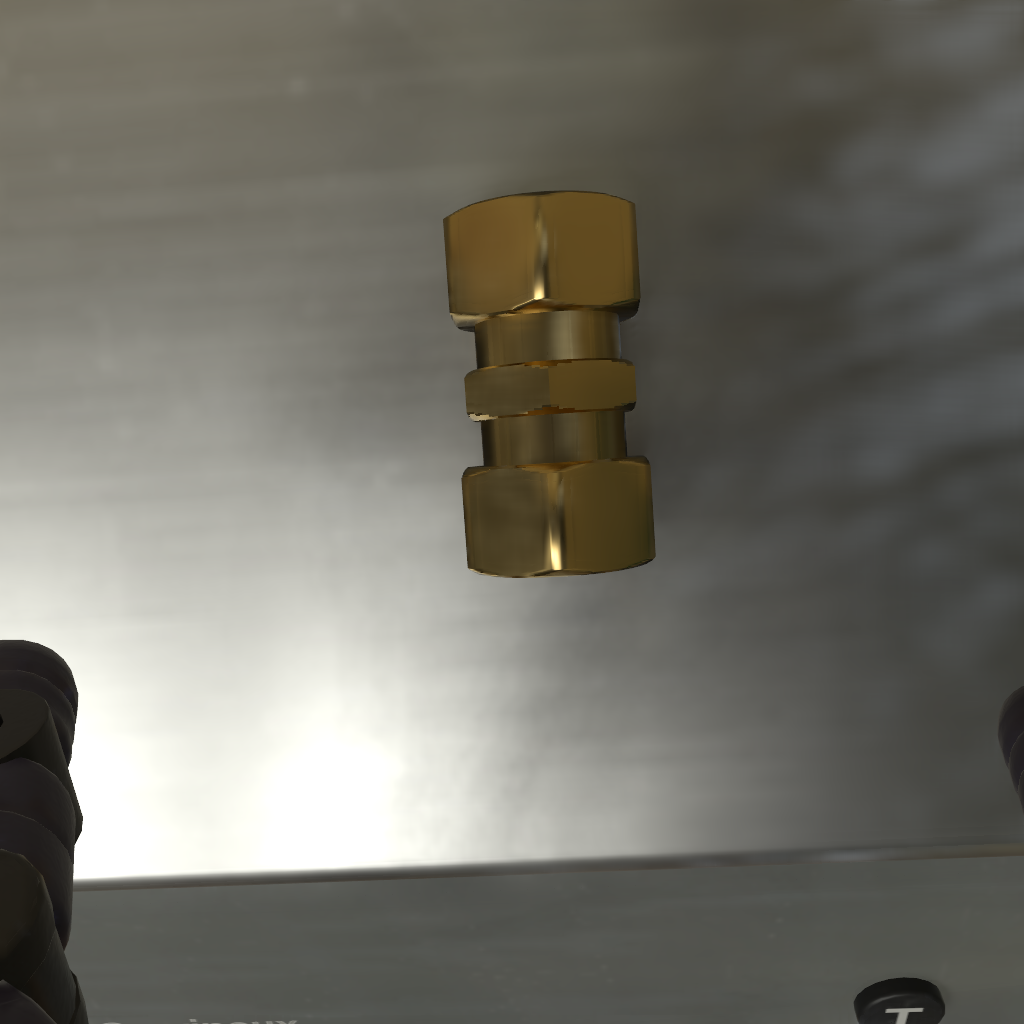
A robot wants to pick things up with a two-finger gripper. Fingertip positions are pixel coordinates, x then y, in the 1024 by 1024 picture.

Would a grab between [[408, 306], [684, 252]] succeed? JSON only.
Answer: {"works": true}

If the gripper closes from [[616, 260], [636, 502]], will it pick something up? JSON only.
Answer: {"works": false, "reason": "too_narrow"}

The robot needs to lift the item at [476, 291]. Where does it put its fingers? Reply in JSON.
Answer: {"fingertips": [[394, 405], [711, 380]]}

